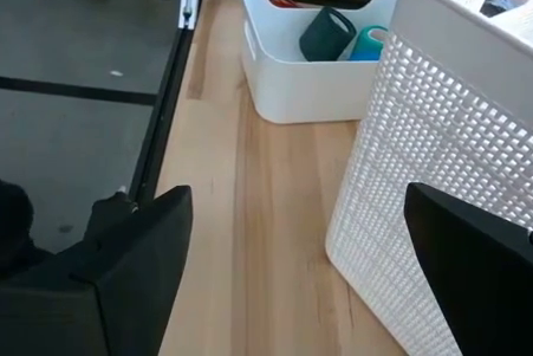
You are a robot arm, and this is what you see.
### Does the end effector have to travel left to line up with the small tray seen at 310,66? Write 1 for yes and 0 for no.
0

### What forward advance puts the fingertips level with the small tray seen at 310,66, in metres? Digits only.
0.241

